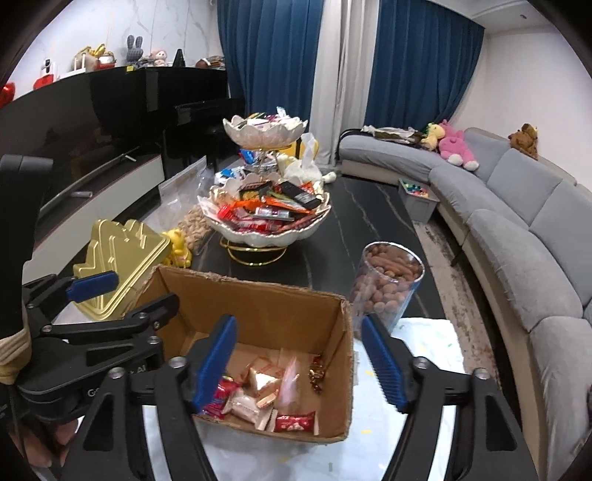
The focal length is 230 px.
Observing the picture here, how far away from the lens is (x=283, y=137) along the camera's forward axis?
44.0cm

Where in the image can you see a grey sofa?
[518,221]

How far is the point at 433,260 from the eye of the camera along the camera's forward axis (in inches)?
47.28

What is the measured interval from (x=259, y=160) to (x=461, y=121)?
2612 millimetres

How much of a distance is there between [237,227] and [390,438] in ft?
1.49

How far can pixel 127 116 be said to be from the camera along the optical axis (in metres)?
1.09

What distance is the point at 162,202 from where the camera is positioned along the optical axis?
16.66 inches

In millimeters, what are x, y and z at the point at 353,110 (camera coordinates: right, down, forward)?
(585, -1572, 2079)

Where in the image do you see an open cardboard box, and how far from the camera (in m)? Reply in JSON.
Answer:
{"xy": [258, 296], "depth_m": 0.252}

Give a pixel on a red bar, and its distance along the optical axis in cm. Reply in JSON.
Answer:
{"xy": [296, 422], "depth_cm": 23.1}

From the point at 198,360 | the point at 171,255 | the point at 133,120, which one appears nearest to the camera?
the point at 198,360

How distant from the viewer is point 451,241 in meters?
1.34

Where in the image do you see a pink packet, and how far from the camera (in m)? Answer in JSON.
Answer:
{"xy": [291, 377], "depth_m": 0.269}

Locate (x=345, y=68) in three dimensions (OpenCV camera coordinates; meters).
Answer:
(0.478, -1.927, 1.737)

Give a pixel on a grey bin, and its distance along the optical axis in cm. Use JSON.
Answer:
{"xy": [418, 201], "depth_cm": 143.5}

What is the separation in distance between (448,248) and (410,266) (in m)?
1.28

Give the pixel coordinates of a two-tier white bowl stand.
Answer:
(266, 232)

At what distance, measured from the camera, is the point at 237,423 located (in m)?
0.23

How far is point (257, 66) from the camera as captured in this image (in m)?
1.82

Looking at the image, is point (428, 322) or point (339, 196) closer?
point (428, 322)

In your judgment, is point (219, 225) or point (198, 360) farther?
point (219, 225)

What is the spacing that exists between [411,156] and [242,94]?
1.96 m

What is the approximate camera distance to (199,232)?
1.747ft
